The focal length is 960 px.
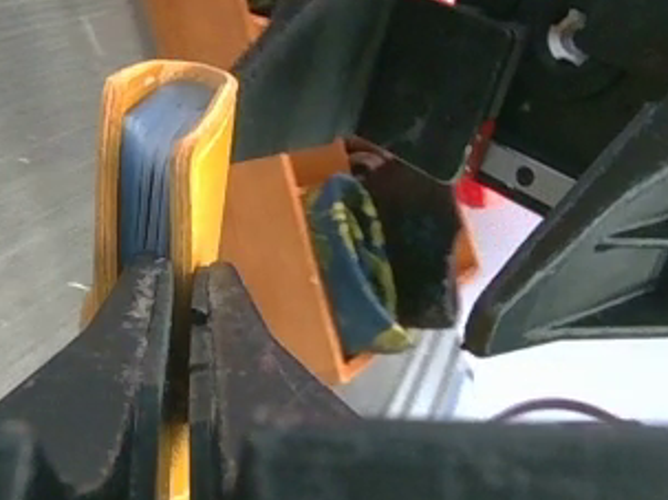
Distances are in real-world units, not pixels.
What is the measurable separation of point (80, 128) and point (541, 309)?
223 mm

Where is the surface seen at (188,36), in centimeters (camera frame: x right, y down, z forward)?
(-6.8, -10.0, 43.6)

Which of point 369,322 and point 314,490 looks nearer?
point 314,490

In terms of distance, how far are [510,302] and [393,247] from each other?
0.306m

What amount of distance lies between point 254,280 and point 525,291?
253 millimetres

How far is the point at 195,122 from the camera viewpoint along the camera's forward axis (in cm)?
14.0

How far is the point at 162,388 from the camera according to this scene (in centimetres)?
9.6

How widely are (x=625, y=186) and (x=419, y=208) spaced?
11.04 inches

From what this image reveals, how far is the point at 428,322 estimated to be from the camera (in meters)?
0.512

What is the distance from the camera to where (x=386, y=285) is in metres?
0.503

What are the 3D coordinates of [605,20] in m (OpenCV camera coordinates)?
(0.069, -0.059, 0.253)

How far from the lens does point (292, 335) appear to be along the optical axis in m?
0.438

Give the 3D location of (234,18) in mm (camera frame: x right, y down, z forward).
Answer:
(-46, -106, 428)

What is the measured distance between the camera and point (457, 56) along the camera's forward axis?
27.8 cm

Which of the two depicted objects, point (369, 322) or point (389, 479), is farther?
point (369, 322)

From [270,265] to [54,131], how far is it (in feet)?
0.416

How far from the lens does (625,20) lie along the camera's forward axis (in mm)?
251

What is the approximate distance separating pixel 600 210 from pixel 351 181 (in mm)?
276

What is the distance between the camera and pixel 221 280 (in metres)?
0.134

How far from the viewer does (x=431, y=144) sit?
0.288 meters
